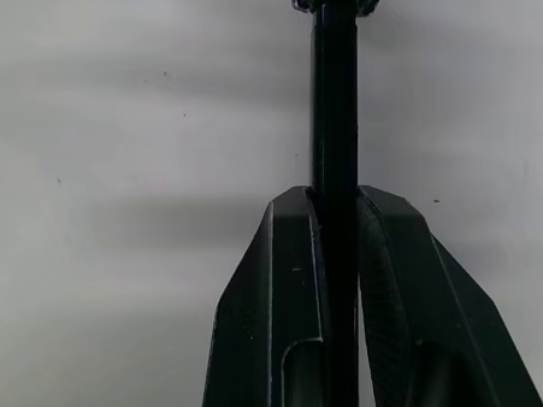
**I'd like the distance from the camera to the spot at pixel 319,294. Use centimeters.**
6.5

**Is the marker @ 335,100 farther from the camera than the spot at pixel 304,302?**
Yes.

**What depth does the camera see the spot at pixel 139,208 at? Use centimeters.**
15.2

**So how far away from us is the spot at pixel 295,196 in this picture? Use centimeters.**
9.5

